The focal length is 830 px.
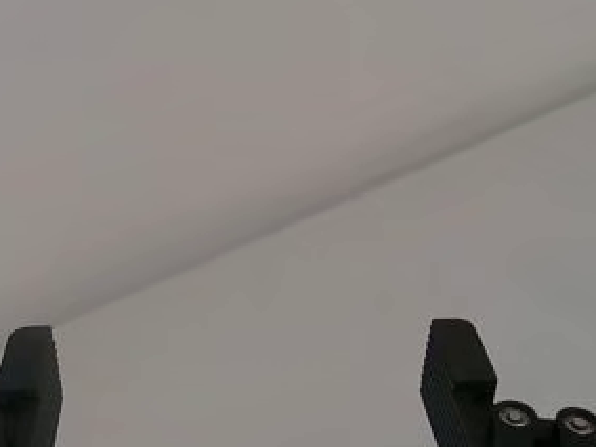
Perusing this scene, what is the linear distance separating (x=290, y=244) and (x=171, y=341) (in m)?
0.100

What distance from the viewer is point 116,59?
428 mm

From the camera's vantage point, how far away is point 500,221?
46.3cm

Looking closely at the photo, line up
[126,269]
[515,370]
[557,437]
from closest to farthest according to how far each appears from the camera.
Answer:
[557,437] → [515,370] → [126,269]

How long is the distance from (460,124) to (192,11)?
0.204 meters

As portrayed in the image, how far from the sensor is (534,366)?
1.191ft

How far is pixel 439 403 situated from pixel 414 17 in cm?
38.9

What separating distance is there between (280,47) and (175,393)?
0.667 ft

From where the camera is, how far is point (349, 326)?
42.1 centimetres

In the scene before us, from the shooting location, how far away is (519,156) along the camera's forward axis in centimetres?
51.8

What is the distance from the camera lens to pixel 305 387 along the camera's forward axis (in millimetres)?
392

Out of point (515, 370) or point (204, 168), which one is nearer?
point (515, 370)

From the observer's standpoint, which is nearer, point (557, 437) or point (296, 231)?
point (557, 437)

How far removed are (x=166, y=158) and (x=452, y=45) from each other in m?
0.200

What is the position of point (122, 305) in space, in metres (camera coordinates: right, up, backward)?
(-0.103, -0.048, -0.475)

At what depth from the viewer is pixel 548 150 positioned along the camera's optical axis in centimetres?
51.5

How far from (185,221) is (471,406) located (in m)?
0.334

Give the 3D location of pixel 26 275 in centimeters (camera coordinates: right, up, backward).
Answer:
(-14.6, -2.8, -43.3)

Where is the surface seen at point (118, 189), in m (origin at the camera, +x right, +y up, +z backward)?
(-0.098, 0.018, -0.447)

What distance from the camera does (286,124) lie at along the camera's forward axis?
49.2 cm

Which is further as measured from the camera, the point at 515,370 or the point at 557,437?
the point at 515,370

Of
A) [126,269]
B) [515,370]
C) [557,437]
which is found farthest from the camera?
[126,269]

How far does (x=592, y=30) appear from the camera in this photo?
593mm
